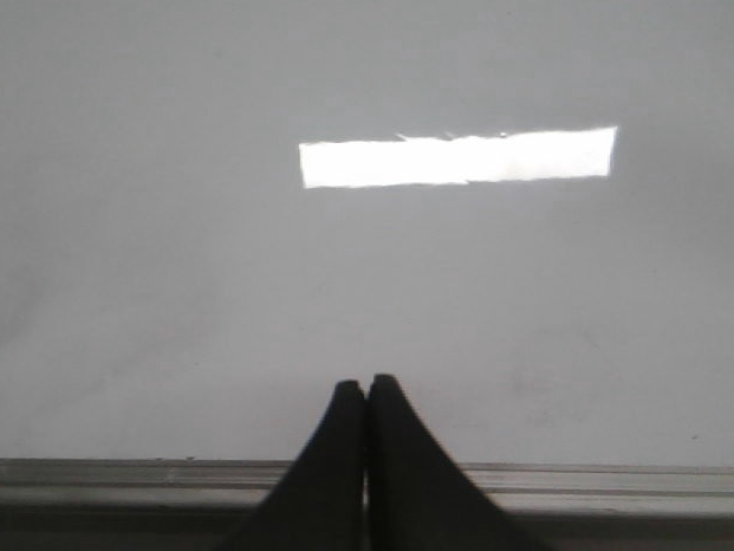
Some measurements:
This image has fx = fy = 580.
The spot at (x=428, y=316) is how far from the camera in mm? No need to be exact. Depth: 259mm.
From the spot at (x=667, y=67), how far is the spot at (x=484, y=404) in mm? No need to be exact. I'd say 191mm.
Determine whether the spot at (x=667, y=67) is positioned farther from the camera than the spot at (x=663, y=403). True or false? true
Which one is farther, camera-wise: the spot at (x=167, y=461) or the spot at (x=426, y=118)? The more distant is the spot at (x=426, y=118).
